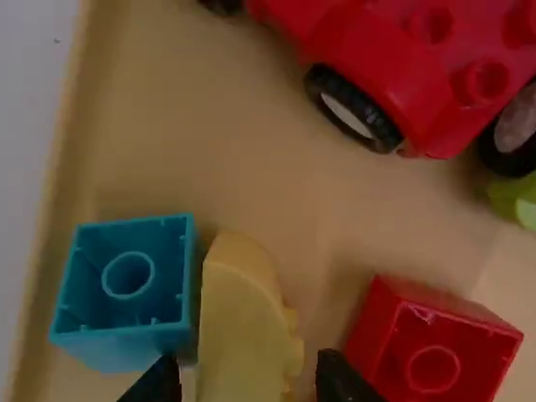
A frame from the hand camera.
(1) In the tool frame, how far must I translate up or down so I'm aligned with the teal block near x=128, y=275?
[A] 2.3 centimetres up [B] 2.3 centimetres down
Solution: A
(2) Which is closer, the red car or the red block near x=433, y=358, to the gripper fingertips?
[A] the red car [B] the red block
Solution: B
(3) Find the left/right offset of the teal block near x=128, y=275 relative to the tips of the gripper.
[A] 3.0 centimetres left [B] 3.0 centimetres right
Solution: A
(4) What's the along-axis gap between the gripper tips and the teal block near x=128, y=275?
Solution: 0.9 centimetres
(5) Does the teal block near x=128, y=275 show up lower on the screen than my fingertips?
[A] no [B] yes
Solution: A
